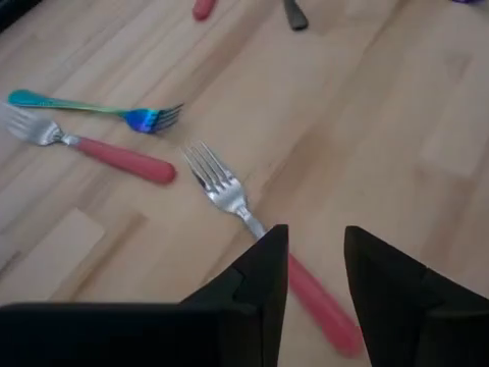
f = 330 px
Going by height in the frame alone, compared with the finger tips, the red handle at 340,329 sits lower.
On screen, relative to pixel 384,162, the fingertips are lower.
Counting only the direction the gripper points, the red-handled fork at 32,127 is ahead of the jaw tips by 0.22 m.
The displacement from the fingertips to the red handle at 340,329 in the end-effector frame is 0.02 m to the right, 0.11 m down and 0.08 m forward.
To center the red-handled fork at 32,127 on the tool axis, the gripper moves 0.26 m to the left and 0.00 m up.
